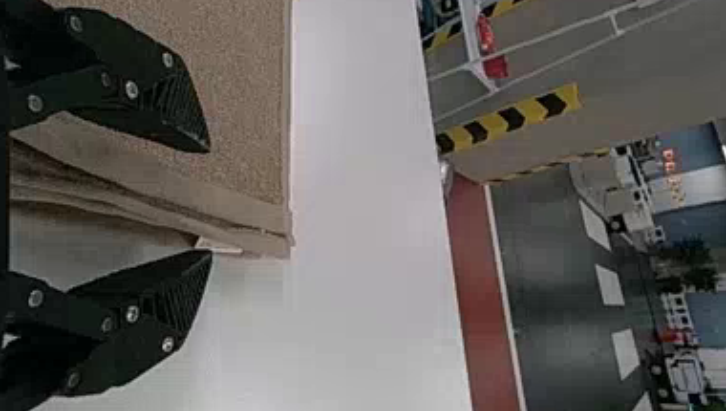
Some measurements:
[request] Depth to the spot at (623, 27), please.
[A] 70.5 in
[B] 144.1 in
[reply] [A] 70.5 in
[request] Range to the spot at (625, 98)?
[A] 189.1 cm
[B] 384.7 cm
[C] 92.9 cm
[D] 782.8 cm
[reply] [A] 189.1 cm
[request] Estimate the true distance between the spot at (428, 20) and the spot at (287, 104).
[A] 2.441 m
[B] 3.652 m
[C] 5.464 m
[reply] [A] 2.441 m
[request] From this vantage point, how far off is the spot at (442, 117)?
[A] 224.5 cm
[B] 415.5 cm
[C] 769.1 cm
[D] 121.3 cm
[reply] [A] 224.5 cm
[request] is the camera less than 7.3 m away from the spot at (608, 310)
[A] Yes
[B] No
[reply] [A] Yes
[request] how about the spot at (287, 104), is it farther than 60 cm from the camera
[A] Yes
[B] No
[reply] [B] No
